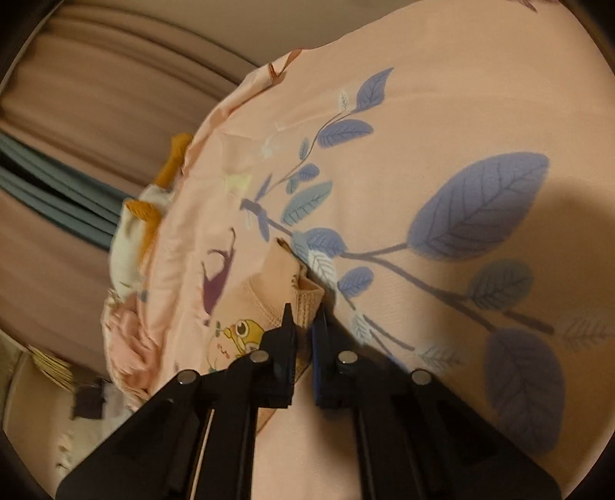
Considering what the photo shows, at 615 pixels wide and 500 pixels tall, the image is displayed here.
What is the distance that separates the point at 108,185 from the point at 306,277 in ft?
4.351

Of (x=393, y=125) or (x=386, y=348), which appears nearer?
(x=386, y=348)

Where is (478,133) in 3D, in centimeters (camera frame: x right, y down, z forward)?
(7.1, -4.9, 7.0)

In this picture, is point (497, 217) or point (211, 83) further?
point (211, 83)

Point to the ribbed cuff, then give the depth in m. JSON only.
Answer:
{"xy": [304, 298], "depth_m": 0.113}

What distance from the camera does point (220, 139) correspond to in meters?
0.375

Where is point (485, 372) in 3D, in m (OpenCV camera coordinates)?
(0.055, 0.037, 0.050)

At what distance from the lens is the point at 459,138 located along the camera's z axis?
0.254 feet

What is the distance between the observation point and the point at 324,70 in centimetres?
23.2

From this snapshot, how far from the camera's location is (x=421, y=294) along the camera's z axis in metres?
0.077

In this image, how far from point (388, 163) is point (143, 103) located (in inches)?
52.96

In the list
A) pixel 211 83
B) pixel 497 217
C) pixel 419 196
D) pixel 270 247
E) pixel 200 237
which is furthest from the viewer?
pixel 211 83

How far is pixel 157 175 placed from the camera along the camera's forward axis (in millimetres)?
1001

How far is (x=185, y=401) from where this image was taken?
2.07 inches

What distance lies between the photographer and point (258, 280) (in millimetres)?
149

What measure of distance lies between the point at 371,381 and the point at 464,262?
0.050 m

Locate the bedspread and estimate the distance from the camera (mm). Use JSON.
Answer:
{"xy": [423, 115], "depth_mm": 95}

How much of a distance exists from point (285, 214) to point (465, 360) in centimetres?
14.1

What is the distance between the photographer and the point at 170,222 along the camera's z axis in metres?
0.426
